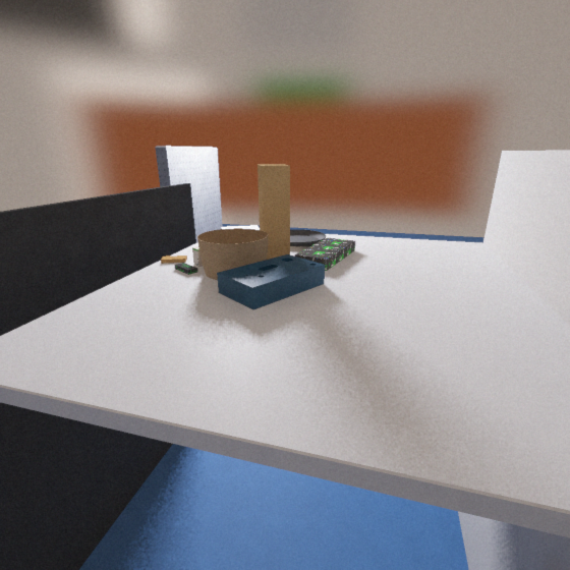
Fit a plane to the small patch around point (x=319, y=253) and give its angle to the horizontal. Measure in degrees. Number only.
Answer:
2
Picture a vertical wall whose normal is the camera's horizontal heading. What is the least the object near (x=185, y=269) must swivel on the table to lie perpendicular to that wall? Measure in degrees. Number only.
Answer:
46
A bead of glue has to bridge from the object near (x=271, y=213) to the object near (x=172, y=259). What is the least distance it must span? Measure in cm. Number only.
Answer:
20.4
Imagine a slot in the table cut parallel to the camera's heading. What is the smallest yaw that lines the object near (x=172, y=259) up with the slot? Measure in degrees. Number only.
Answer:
82
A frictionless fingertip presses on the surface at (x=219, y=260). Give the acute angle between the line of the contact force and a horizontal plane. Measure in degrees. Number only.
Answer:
6
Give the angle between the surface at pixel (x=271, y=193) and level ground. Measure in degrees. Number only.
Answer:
90
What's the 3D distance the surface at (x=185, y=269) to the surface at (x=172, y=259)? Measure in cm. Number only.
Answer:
11.0
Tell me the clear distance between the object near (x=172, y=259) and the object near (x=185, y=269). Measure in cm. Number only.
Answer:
3.9
